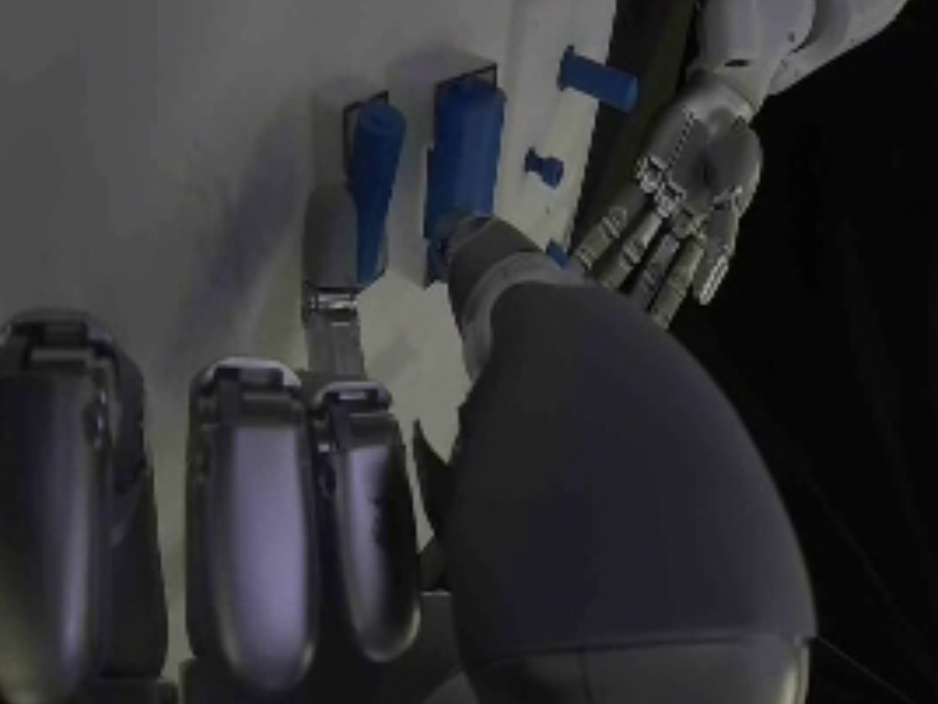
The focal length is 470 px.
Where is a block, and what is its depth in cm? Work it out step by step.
Location: (467, 148)
Opposite edges: (427, 169), (493, 176)
Apparent size = sqrt((493 - 427)^2 + (176 - 169)^2) = 66 px
Physical size: about 2.4 cm
Distance from the camera = focal length * physical size / apparent size = 470 * 2.4 / 66 = 17.1 cm
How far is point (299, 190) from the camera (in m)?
0.145
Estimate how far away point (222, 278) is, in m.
0.133
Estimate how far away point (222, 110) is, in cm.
11.3
